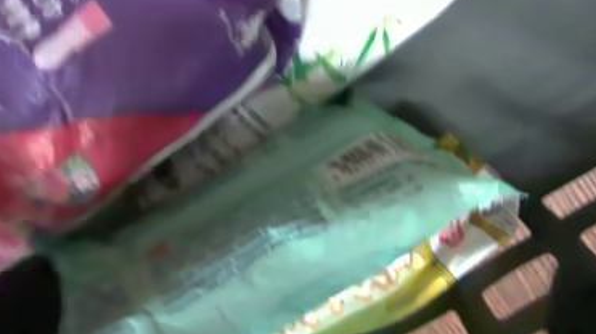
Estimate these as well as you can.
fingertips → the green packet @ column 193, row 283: 29 millimeters.
